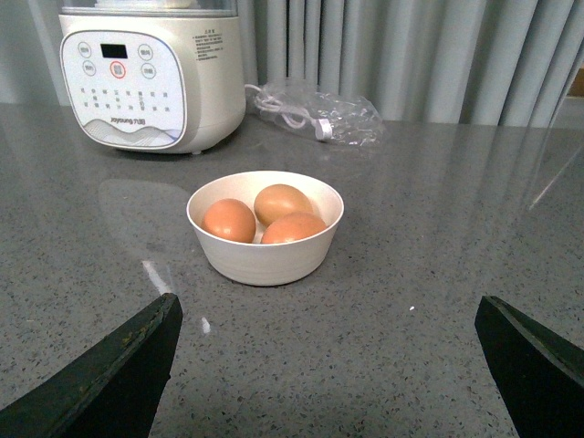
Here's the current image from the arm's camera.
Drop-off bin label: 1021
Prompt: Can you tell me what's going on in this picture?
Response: A bowl of brown eggs sits on a dark grey table between two black gripper fingers, with a white kitchen appliance and a bundled cable behind it.

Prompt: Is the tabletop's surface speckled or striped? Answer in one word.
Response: Speckled

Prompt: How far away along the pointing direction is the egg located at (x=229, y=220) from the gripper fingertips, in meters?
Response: 0.163

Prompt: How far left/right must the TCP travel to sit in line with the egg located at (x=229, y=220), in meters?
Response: 0.056 left

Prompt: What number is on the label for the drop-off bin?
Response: The drop-off bin is labelled 1021.

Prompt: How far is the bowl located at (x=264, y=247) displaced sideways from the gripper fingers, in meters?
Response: 0.027 left

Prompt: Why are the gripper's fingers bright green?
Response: They're not green; they're black.

